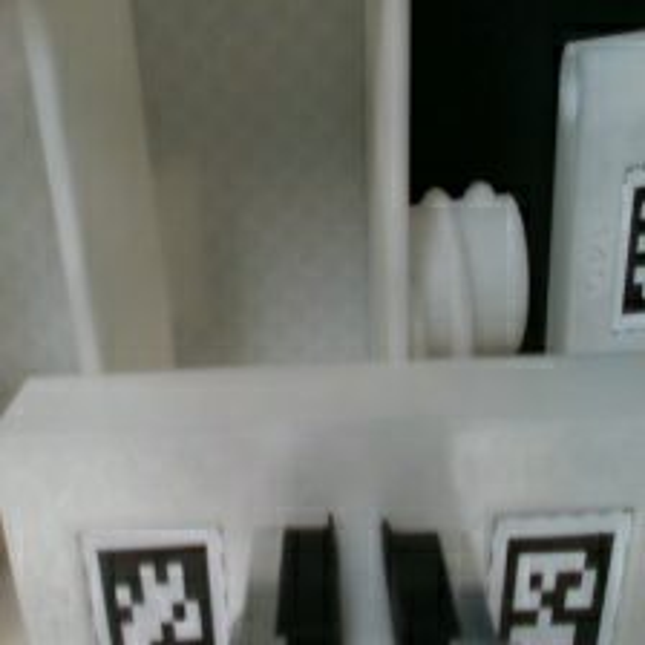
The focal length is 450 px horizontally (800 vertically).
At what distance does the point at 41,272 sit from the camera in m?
0.129

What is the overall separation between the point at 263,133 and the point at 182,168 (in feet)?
0.074

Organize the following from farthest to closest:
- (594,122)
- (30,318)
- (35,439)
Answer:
(30,318) → (594,122) → (35,439)

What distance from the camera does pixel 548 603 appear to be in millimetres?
74

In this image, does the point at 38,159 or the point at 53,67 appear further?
the point at 38,159

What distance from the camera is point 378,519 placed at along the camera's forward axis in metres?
0.070

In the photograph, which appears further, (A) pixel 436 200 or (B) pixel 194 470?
(A) pixel 436 200

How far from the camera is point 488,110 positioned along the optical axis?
0.121 meters

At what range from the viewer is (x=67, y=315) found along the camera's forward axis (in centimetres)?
13.2

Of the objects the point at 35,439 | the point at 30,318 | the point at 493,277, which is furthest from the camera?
the point at 30,318

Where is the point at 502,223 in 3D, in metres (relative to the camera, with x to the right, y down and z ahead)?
(0.035, -0.011, 0.091)

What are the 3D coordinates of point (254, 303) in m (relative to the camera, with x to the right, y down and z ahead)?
(-0.021, -0.002, 0.132)

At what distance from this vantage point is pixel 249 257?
0.421 ft

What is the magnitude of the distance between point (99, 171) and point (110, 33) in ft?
0.067

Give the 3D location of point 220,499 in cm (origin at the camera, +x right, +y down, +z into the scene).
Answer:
(-1.6, 1.6, 6.9)

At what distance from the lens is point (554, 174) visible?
12.4 centimetres

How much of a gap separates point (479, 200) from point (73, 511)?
0.079 metres

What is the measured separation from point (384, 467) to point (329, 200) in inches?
2.59

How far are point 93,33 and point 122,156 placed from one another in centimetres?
1.7

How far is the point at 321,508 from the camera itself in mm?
69

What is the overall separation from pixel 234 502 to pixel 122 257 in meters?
0.052

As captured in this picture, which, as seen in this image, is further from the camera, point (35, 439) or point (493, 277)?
point (493, 277)

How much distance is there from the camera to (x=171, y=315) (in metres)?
0.131
